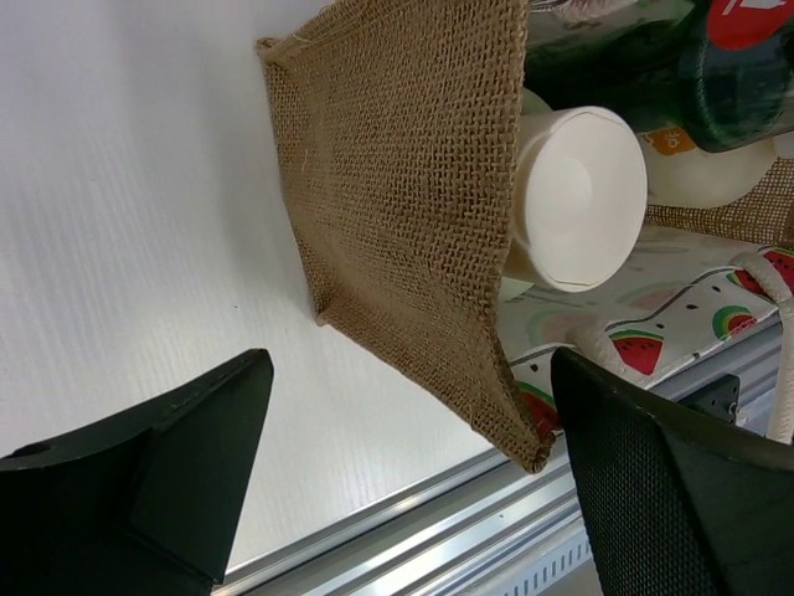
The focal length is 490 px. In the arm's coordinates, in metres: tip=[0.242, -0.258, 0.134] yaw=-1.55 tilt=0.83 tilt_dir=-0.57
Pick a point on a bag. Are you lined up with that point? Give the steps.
Bag: at (395, 96)
Where the gripper would land if lowered vertically: (288, 294)
Error right in the image ~ -0.001 m
Error up in the image ~ 0.077 m
Image right, in the arm's axes = (cos(yaw), sin(yaw)) = (cos(-1.55), sin(-1.55)) = (0.021, -1.000)
Image up, in the arm's axes = (-sin(yaw), cos(yaw)) = (1.000, 0.021)
Move = error right * image right + error up * image up = -0.001 * (0.021, -1.000) + 0.077 * (1.000, 0.021) = (0.077, 0.003) m
Target = tip + move = (0.242, -0.258) + (0.077, 0.003) = (0.319, -0.255) m
Distance to move = sqrt(0.077**2 + 0.003**2) = 0.077 m
Lined up (within 0.02 m)? 0.077 >= 0.02, so no
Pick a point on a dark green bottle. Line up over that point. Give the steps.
Dark green bottle: at (658, 73)
Where the gripper would land if lowered vertically: (288, 294)
Error right in the image ~ 0.072 m
Error up in the image ~ 0.086 m
Image right, in the arm's axes = (cos(yaw), sin(yaw)) = (cos(-1.55), sin(-1.55)) = (0.021, -1.000)
Image up, in the arm's axes = (-sin(yaw), cos(yaw)) = (1.000, 0.021)
Move = error right * image right + error up * image up = 0.072 * (0.021, -1.000) + 0.086 * (1.000, 0.021) = (0.088, -0.070) m
Target = tip + move = (0.242, -0.258) + (0.088, -0.070) = (0.330, -0.328) m
Distance to move = sqrt(0.088**2 + (-0.070)**2) = 0.112 m
Lined up to begin with (within 0.02 m)? 0.112 >= 0.02, so no
